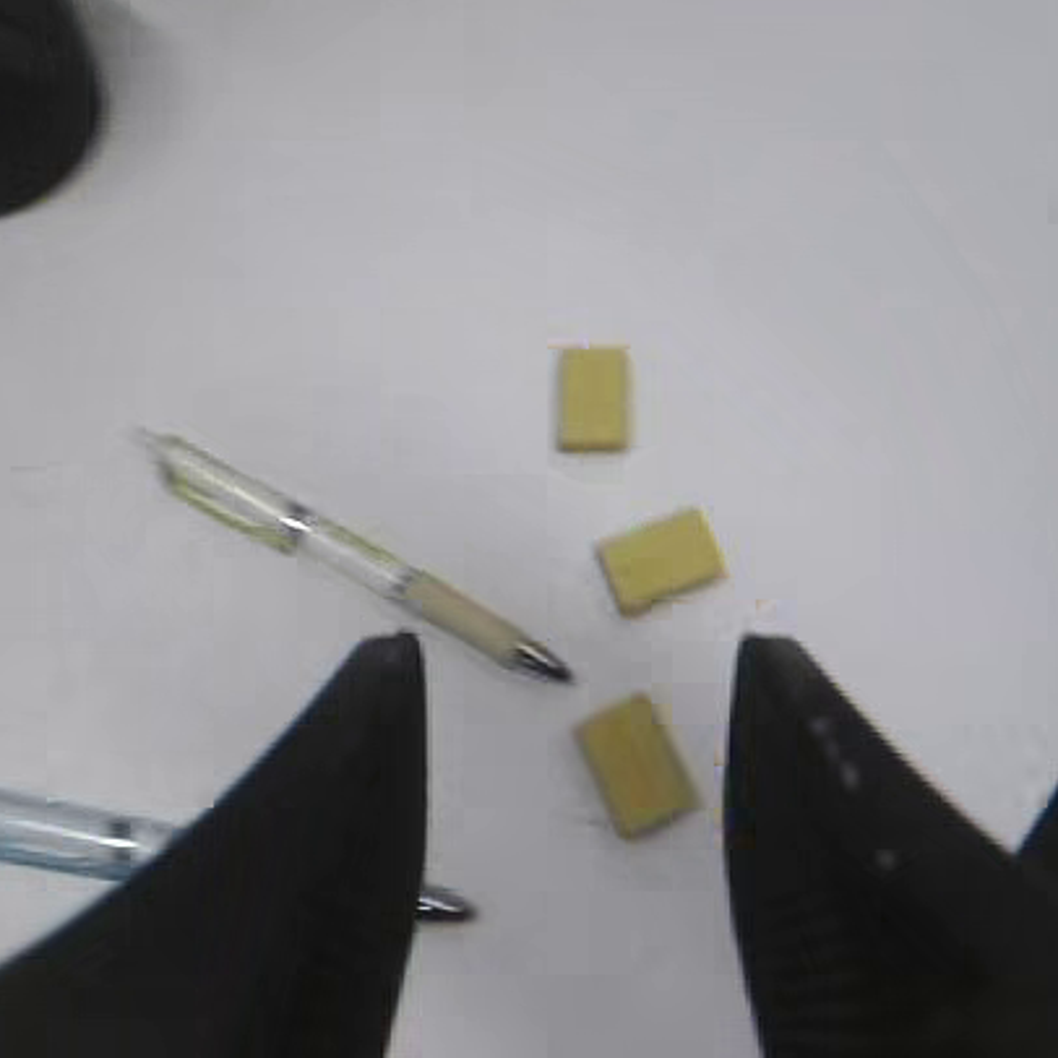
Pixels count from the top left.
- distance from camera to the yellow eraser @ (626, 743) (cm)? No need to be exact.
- 35 cm
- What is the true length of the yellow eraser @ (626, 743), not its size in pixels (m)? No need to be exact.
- 0.03 m
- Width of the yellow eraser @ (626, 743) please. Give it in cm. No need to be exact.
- 2 cm
